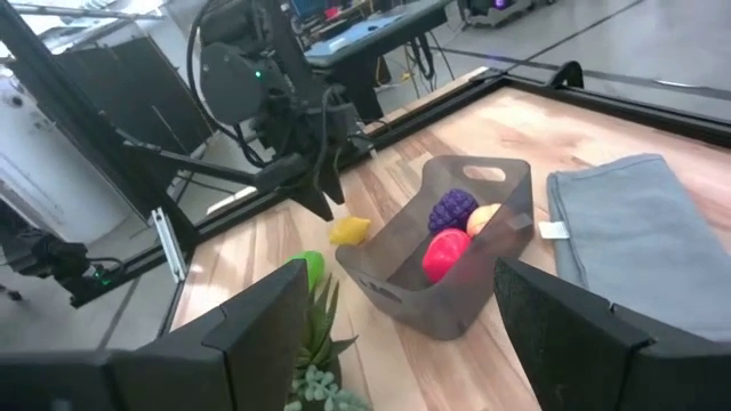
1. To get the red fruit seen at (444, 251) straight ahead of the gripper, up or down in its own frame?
Shift down.
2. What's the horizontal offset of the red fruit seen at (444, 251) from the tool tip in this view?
Around 6.7 cm right.
